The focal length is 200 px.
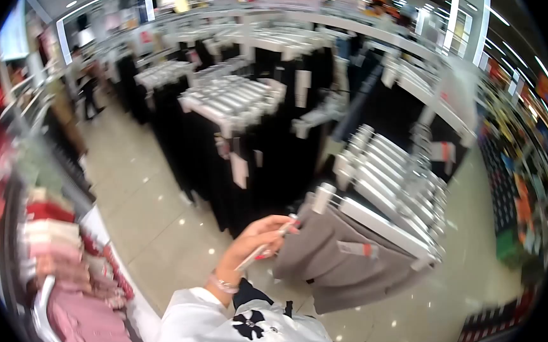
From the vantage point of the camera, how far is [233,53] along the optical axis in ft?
2.161

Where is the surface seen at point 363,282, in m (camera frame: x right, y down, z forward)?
(0.244, 0.304, 0.423)

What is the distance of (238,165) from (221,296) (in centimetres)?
33.9

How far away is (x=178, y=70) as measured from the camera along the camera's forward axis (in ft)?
2.396

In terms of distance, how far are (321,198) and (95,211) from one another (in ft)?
6.459

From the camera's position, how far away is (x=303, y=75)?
1.858 feet

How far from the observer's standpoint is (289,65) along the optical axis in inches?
20.45

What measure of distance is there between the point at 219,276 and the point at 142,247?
4.672 feet

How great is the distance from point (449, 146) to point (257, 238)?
46.7 centimetres

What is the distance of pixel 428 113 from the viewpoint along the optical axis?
0.325 meters

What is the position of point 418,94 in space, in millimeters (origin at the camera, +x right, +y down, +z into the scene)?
(345, -177, 341)

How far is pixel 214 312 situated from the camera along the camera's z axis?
22.8 cm

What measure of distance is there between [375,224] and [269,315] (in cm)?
25.2

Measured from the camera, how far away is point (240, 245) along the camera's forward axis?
0.313m

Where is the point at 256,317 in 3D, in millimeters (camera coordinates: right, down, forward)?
(-25, 239, 249)

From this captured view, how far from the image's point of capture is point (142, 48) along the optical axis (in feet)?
4.532

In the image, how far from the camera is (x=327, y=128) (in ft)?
3.167
